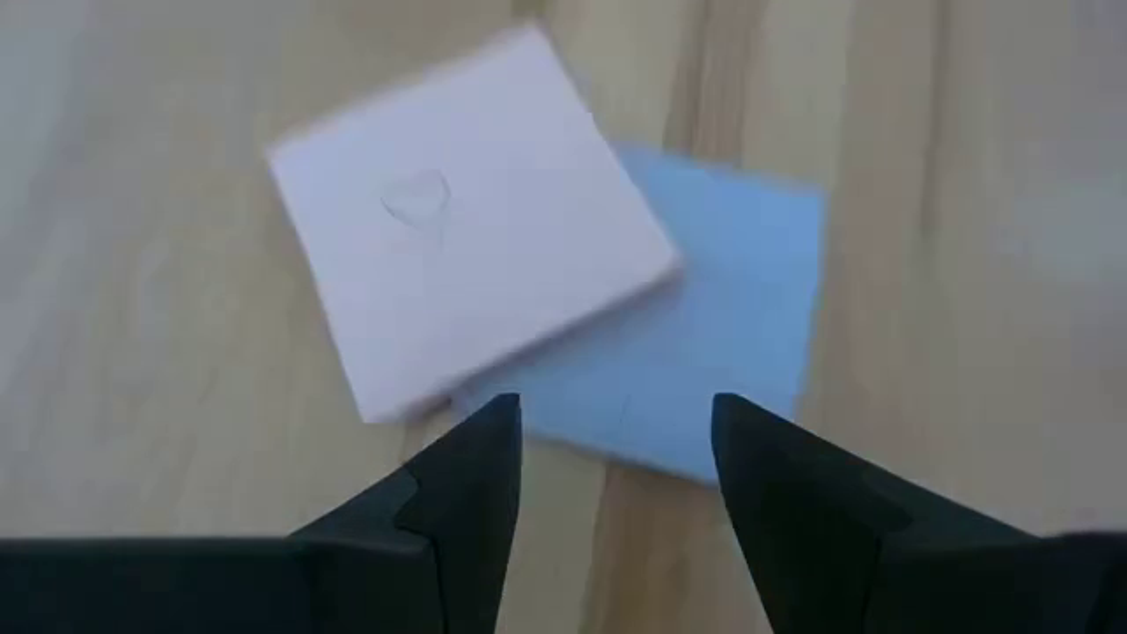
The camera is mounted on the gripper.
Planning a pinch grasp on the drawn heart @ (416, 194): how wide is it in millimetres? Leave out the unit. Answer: 16
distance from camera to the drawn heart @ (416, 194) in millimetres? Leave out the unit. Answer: 136
